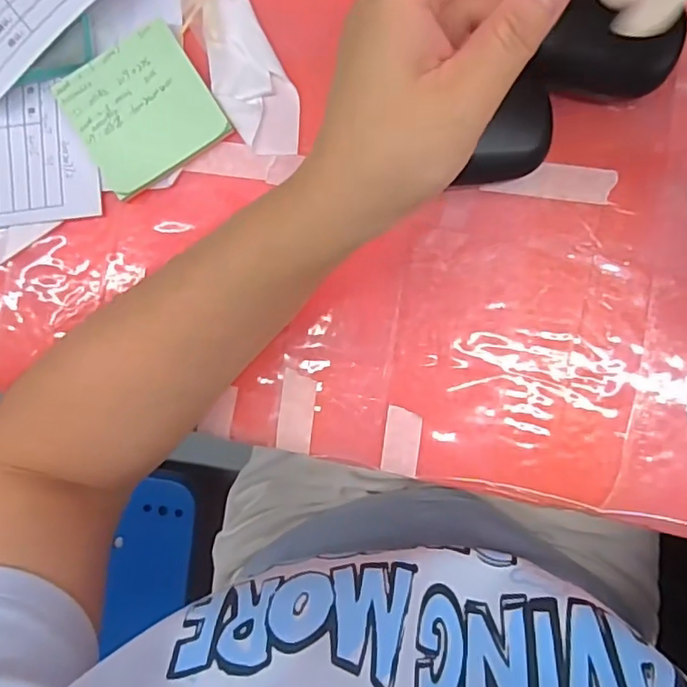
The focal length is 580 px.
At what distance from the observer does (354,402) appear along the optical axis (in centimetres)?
32.7

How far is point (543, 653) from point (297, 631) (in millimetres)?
99

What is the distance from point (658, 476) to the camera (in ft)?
1.05

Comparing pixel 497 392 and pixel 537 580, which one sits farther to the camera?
pixel 497 392

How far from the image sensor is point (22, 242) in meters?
0.34

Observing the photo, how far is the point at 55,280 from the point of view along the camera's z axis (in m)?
0.34

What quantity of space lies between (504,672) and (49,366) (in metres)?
0.24

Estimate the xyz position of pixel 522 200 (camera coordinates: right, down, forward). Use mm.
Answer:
(99, -80, 320)

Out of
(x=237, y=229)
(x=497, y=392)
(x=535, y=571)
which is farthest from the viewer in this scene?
(x=497, y=392)

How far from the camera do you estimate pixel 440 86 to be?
0.19 meters

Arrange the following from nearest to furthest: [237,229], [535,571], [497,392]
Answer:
[237,229] → [535,571] → [497,392]

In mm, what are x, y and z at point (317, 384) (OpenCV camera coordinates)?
(-15, 22, 329)

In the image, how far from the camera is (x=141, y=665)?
0.711ft

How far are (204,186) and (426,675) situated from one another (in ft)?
0.87

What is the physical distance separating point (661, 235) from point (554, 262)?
0.06m

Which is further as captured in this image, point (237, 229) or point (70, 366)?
point (70, 366)

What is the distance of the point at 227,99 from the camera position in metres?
0.32

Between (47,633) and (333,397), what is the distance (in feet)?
0.55

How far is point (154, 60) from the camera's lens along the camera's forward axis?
0.32 meters

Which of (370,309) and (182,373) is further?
(370,309)

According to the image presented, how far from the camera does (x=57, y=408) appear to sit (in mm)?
268

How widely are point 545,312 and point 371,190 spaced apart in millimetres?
157

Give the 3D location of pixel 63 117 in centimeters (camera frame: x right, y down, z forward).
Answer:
(-16.3, -13.2, 32.7)
